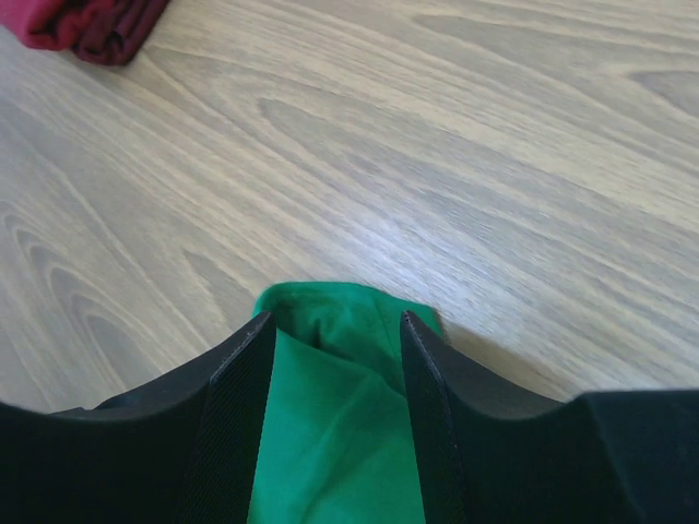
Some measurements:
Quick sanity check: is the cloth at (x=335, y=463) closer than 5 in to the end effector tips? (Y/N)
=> Y
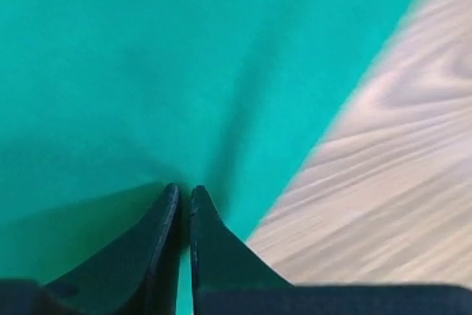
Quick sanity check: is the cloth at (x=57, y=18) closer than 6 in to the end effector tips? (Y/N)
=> Y
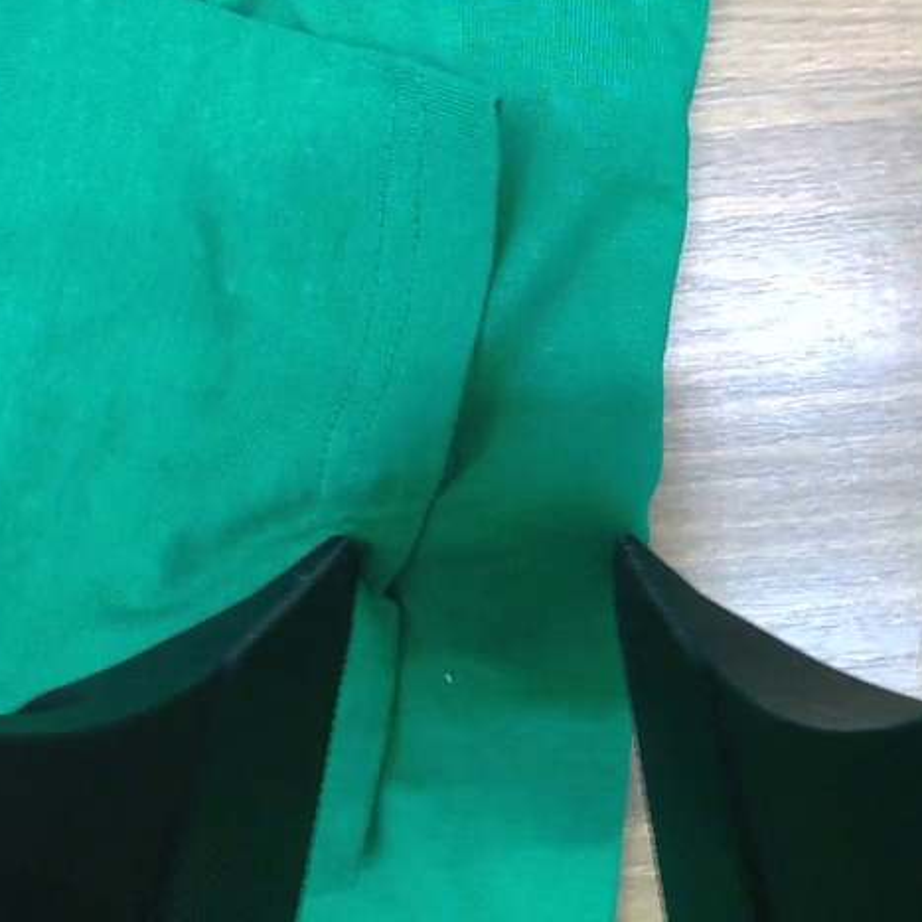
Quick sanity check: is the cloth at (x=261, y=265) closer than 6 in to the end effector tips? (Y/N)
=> Y
